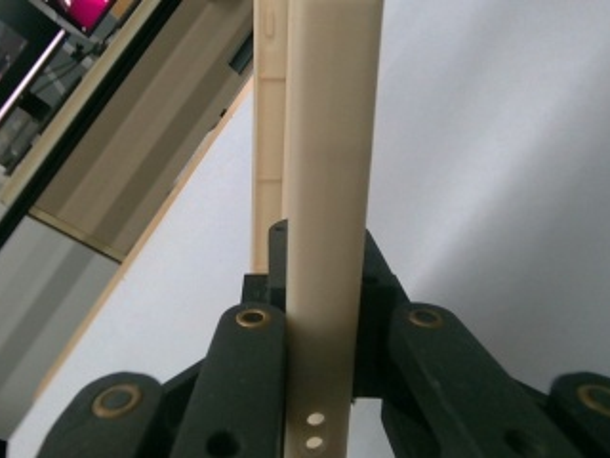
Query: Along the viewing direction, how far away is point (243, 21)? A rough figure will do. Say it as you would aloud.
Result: Five feet.
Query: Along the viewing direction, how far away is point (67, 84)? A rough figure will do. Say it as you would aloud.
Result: Six feet.
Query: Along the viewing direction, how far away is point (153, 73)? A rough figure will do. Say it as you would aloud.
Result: Four feet.
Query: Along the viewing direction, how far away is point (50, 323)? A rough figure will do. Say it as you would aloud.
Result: Four feet.
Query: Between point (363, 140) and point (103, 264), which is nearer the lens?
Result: Point (363, 140).
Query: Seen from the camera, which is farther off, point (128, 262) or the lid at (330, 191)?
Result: Point (128, 262).
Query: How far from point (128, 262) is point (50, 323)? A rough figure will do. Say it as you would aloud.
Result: Three feet.
